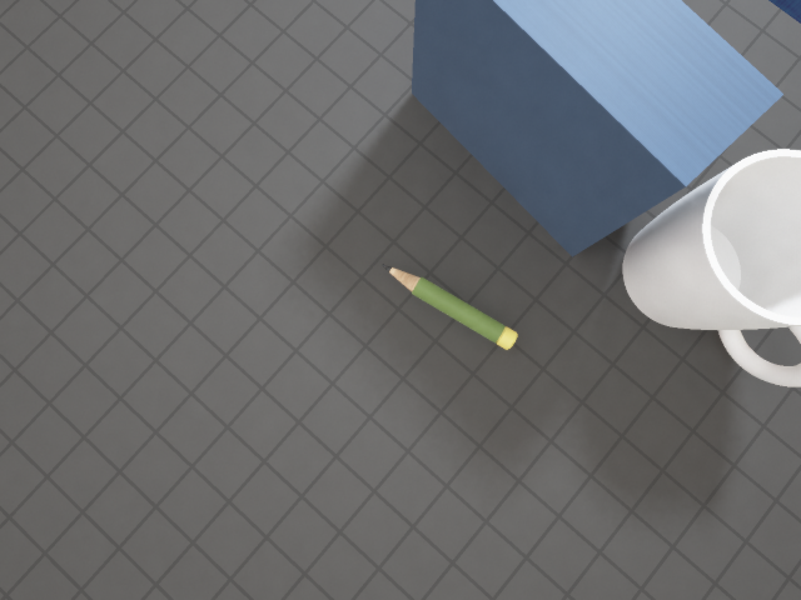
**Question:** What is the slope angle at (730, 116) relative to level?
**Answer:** About 0 deg.

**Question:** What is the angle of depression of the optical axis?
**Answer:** About 82 deg.

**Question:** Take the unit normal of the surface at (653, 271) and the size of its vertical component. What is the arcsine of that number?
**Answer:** About 3 deg.

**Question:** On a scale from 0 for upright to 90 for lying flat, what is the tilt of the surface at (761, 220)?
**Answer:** About 4 deg.

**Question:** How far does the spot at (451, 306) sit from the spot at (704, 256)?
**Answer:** About 12.5 cm.

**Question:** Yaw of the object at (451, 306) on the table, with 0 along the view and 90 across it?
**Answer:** About 59 deg.

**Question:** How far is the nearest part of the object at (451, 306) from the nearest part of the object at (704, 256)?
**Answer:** About 7.2 cm.

